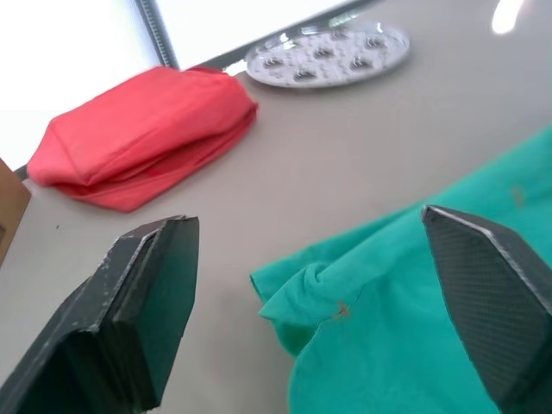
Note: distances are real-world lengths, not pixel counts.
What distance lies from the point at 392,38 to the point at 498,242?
1.689 ft

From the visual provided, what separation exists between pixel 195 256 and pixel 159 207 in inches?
9.34

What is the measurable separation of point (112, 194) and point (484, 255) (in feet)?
1.037

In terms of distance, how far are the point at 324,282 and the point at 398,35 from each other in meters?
0.470

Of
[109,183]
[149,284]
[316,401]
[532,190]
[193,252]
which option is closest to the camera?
[149,284]

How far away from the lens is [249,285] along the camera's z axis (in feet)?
0.692

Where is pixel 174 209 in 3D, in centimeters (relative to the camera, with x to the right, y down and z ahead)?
(-9.2, 0.3, 30.7)

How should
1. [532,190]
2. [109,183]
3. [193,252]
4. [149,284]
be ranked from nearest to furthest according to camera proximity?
[149,284] → [193,252] → [532,190] → [109,183]

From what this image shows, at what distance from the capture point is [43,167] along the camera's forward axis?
0.329 metres

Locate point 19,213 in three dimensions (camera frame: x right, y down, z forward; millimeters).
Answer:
(-248, 7, 324)

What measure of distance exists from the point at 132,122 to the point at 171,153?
0.186 feet

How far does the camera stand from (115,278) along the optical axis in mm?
62

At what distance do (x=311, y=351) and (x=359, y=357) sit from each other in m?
0.023

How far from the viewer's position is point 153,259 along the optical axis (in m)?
0.067

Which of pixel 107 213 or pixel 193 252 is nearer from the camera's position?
pixel 193 252

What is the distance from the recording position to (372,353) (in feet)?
0.550

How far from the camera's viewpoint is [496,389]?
0.219 feet

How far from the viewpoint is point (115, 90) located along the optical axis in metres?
0.432

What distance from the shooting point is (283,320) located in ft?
0.564

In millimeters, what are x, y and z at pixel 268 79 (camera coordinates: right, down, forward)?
(-11, -163, 441)

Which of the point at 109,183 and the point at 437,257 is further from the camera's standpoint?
the point at 109,183

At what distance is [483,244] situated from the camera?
7.1cm

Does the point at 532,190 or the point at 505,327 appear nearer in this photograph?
the point at 505,327
